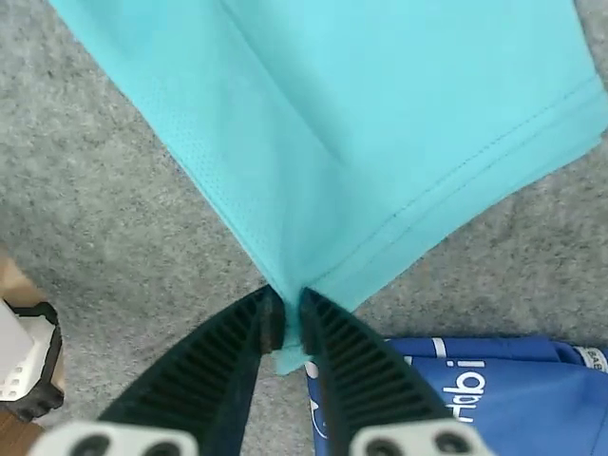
How far into the scene is the blue shirt near <475, 395>, counting from the camera? Use cm.
approximately 22cm
depth of pixel <409, 250>
Use cm.
approximately 19cm
How far is pixel <556, 398> from pixel <229, 372>? Use cm.
approximately 20cm
Pixel <414, 400> from the blue shirt near <475, 395>, distance? Use cm.
approximately 16cm
Is it the case that pixel <414, 400> is closer to the camera than pixel <458, 369>? Return a boolean.
true
What is the Euclidean distance between pixel <458, 369> and pixel <516, 201>? Use cm.
approximately 9cm
Work out how far pixel <328, 42> is from the camera's viewpoint. Use cm.
approximately 16cm
